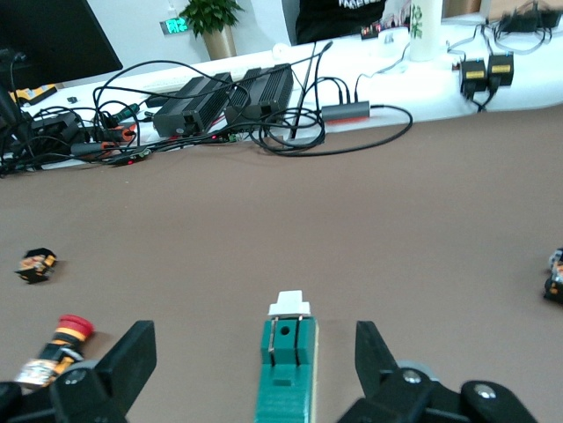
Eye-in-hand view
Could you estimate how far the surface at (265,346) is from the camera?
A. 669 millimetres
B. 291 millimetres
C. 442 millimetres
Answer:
B. 291 millimetres
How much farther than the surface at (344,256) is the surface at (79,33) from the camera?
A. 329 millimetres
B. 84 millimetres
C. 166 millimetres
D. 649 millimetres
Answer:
A. 329 millimetres
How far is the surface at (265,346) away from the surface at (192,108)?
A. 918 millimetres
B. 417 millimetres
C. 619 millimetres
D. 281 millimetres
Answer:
C. 619 millimetres
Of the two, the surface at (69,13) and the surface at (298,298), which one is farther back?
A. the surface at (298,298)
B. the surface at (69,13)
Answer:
B. the surface at (69,13)
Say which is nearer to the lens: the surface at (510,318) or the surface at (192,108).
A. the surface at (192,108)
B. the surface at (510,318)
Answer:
B. the surface at (510,318)
